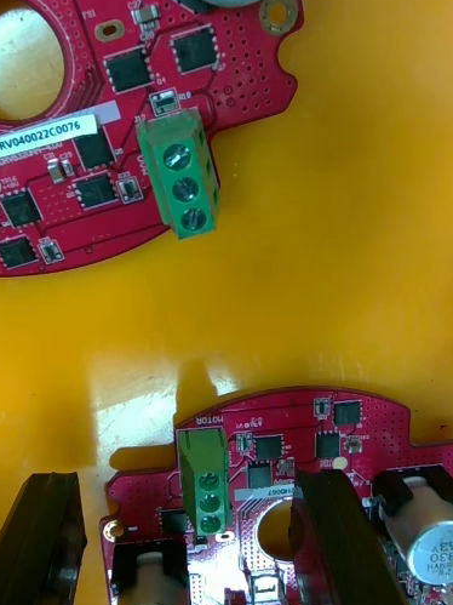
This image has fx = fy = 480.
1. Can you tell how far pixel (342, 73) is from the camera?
roughly 8.1 cm
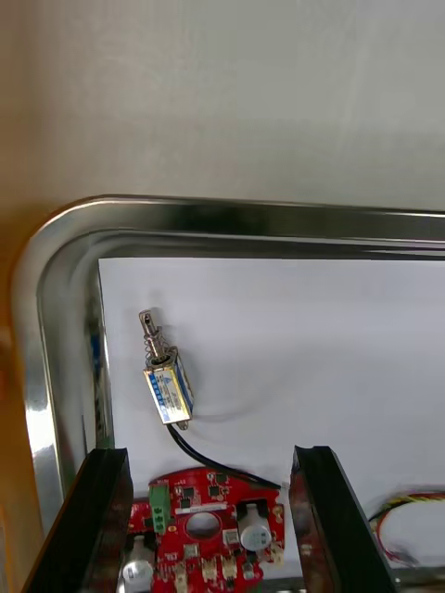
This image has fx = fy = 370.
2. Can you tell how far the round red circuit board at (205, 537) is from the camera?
roughly 20.0 cm
